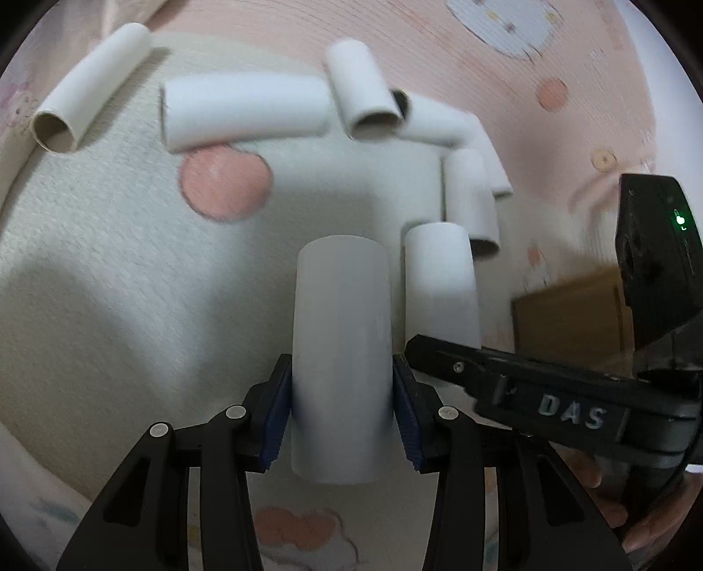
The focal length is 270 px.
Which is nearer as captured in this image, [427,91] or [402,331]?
[402,331]

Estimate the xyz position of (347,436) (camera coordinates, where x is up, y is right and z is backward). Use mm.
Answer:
(-53, 1, -90)

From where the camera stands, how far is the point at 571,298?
0.616 feet

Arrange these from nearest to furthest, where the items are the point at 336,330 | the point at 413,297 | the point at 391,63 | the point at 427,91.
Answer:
the point at 336,330 → the point at 413,297 → the point at 391,63 → the point at 427,91

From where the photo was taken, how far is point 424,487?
154 millimetres

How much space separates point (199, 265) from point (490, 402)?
0.14 meters

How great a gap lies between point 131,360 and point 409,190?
214 mm

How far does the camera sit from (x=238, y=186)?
0.13 meters

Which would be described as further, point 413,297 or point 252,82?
point 413,297

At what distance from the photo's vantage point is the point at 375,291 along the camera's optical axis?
4.23 inches

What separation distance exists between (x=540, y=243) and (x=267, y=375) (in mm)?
424

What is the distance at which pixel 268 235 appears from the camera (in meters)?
0.14

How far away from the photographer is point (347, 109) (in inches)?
6.23

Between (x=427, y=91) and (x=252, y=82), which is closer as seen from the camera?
(x=252, y=82)

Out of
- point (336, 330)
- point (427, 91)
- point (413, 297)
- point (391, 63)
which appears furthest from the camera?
point (427, 91)

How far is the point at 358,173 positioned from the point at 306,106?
6.2cm

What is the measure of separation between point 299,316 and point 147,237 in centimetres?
8.6

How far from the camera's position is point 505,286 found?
0.821 feet

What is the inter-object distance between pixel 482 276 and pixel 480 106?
254mm

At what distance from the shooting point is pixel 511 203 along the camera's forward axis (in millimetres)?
312

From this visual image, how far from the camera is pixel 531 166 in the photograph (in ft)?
1.18

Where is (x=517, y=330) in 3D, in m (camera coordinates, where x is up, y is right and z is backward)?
(-0.041, 0.182, -0.244)

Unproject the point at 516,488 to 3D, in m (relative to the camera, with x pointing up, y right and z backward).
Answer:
(-0.054, 0.047, -0.049)
